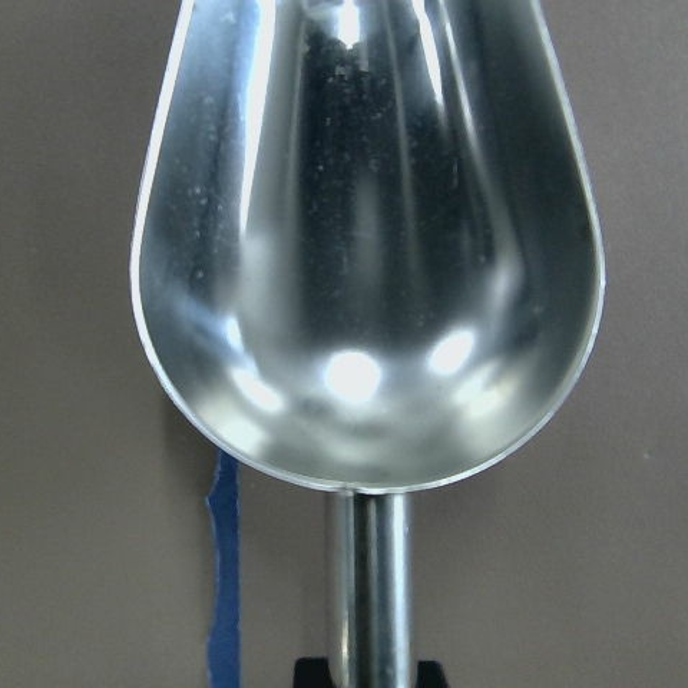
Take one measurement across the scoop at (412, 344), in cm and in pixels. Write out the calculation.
Physical size ≈ 9.3 cm
Edge pixels: (144, 344), (591, 344)
Size in the image = 591 - 144 = 447 px
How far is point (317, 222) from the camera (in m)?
0.158
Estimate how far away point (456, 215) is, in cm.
15.6
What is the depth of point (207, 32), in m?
0.150
